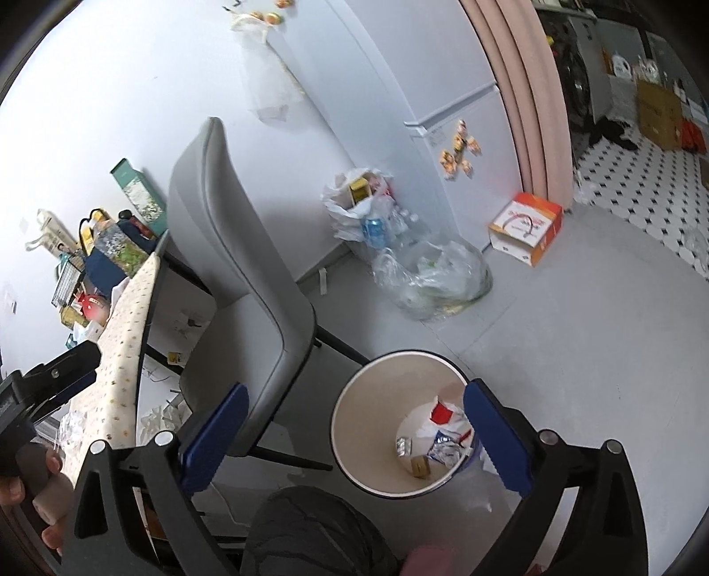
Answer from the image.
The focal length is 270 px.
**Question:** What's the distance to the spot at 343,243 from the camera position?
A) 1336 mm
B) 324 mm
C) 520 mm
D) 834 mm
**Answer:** A

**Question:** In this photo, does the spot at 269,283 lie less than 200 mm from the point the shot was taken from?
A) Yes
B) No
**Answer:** B

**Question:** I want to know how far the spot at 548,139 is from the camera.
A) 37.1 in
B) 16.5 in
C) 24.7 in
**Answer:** C

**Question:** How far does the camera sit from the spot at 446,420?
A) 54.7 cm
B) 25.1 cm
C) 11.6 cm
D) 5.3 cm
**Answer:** A

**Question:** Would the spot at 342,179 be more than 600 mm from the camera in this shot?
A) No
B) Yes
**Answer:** B

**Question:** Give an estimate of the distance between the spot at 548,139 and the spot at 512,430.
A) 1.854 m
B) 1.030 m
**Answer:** B

